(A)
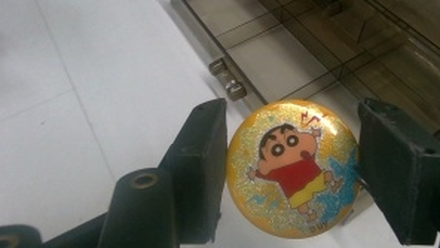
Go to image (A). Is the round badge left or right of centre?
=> Right.
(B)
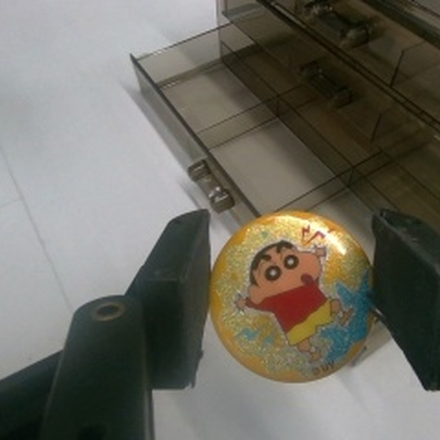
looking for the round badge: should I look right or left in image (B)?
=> Right.
